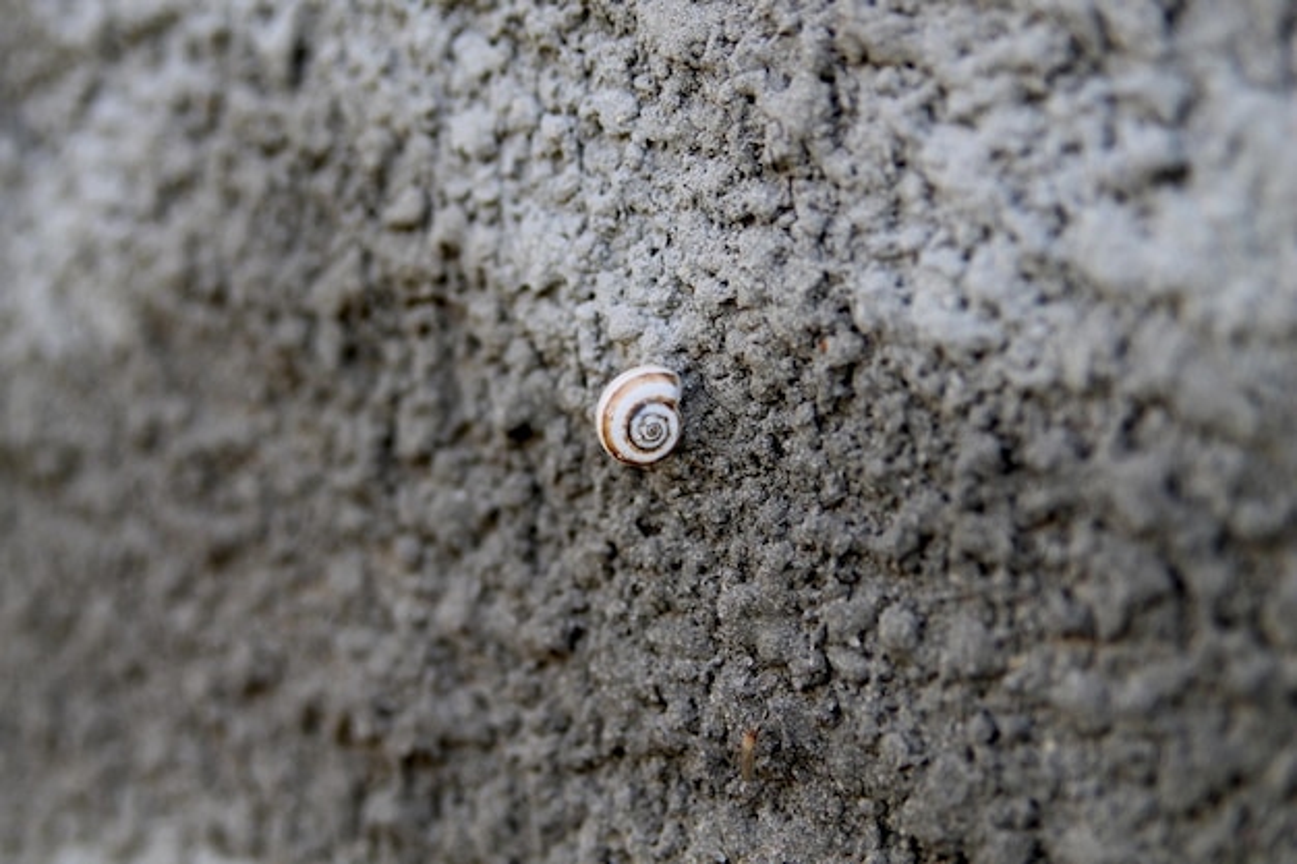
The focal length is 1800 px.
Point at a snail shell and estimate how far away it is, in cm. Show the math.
Location: (641, 415)
Edge pixels: (626, 463), (655, 367)
Span in the image = sqrt((655 - 626)**2 + (463 - 367)**2) = 100 px
Real span ~ 1.4 cm
Distance from the camera = focal length * real span / span in the image = 1800 * 1.4 / 100 = 25.2 cm
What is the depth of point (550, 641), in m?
0.27
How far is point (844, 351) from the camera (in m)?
0.24
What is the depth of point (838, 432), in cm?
24.7
